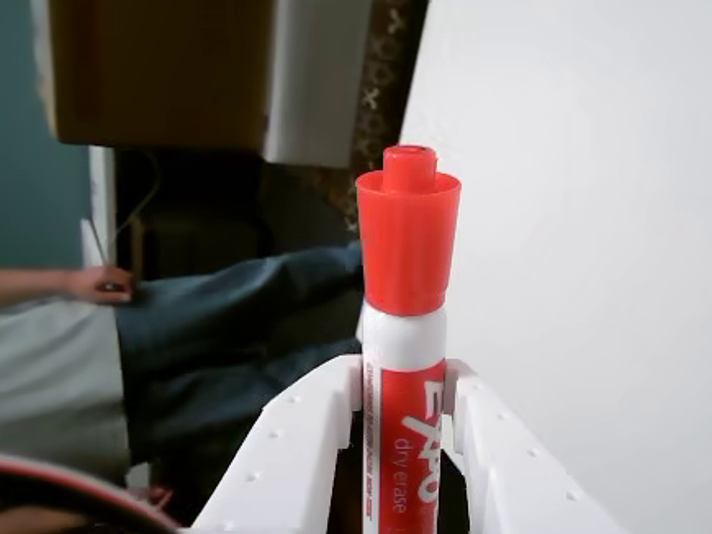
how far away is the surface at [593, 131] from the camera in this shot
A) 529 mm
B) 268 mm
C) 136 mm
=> B) 268 mm
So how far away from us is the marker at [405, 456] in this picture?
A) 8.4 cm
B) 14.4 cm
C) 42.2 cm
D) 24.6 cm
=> B) 14.4 cm
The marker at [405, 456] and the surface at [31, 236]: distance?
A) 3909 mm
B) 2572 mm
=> B) 2572 mm
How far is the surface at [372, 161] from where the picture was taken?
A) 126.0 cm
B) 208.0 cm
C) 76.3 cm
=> C) 76.3 cm
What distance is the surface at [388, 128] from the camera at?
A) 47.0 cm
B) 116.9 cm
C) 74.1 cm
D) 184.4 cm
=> C) 74.1 cm
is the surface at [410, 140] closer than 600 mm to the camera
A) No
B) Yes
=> B) Yes
